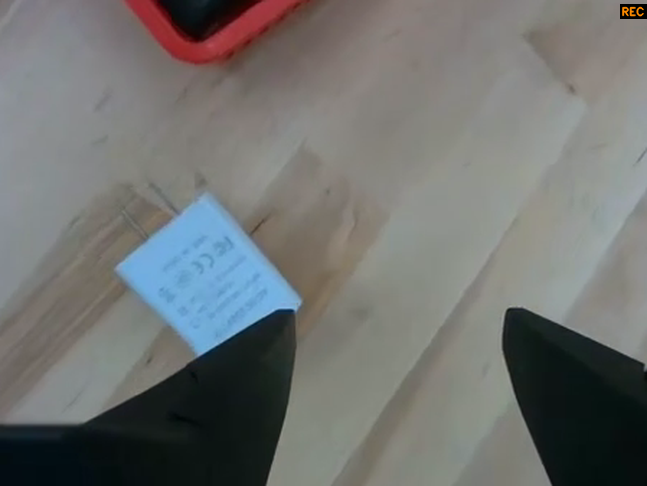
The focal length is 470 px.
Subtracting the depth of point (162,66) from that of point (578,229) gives 3.7 cm.
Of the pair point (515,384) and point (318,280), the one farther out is point (318,280).
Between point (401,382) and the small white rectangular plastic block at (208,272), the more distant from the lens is point (401,382).
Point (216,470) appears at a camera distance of 6.4 cm.
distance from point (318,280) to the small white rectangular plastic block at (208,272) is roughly 4.5 cm
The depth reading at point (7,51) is 15.3 cm.
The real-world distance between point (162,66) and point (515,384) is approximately 14.7 cm.
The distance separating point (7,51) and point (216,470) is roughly 15.3 cm.
